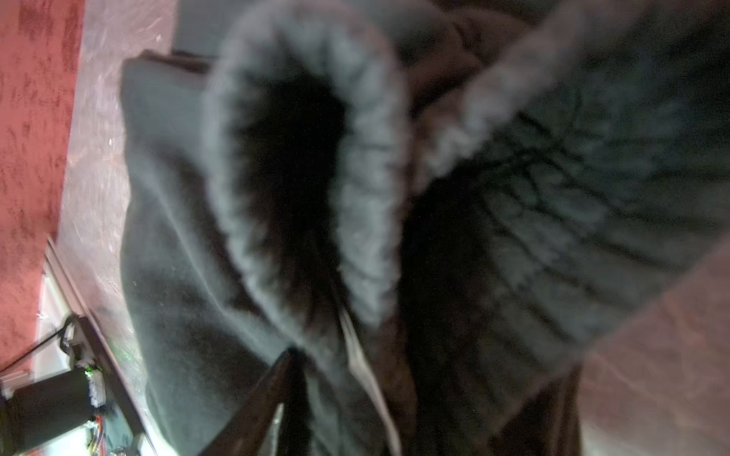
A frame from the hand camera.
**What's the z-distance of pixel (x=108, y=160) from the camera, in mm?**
Around 315 millimeters

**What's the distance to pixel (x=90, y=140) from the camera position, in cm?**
Around 34.8 centimeters

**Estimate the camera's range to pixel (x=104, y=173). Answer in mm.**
Around 323 millimeters

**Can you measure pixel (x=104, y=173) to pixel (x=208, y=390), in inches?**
Around 14.2 inches

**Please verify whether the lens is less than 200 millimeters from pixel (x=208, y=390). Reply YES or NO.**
YES

